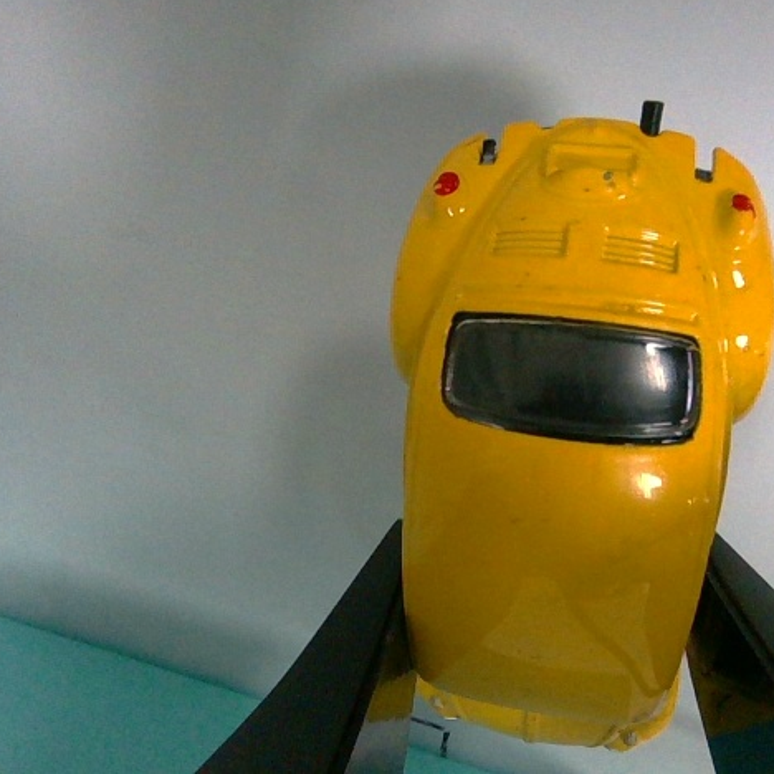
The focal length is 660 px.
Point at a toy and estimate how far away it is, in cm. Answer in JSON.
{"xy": [568, 460], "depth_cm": 6.5}
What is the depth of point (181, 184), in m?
0.142
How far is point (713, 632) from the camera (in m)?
0.081
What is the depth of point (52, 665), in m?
0.176
